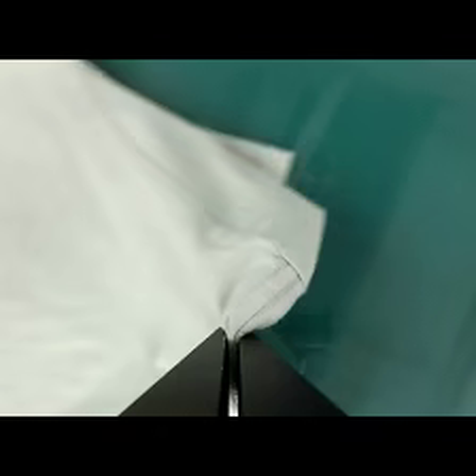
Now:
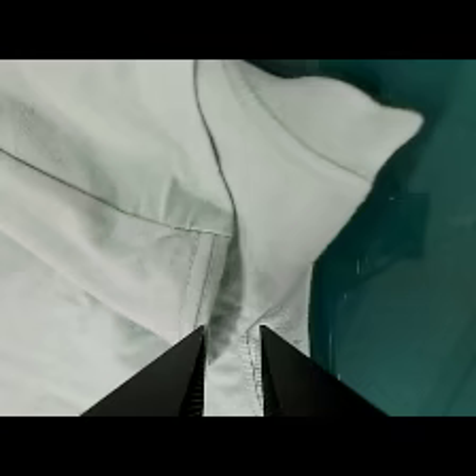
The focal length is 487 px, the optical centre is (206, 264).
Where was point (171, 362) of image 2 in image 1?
on the gripper
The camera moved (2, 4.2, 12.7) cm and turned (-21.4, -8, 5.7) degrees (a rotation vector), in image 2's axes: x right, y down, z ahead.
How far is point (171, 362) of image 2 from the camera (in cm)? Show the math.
In image 1: it moves with the camera, so can't triangulate
Depth by eye ≈ 13.4 cm
